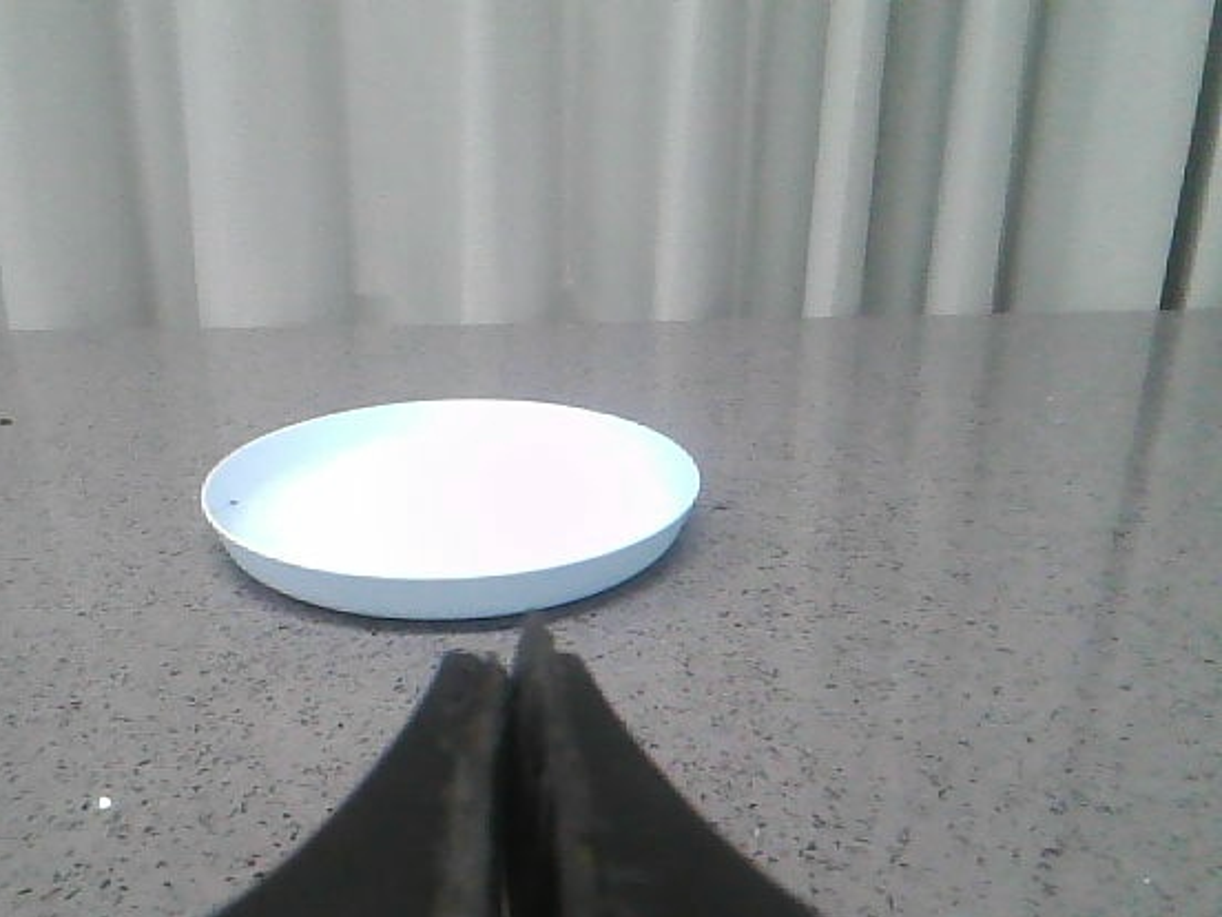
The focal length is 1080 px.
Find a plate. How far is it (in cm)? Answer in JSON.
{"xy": [452, 508], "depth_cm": 43.0}
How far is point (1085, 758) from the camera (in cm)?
27.2
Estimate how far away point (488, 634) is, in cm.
33.8
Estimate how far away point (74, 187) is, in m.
0.721
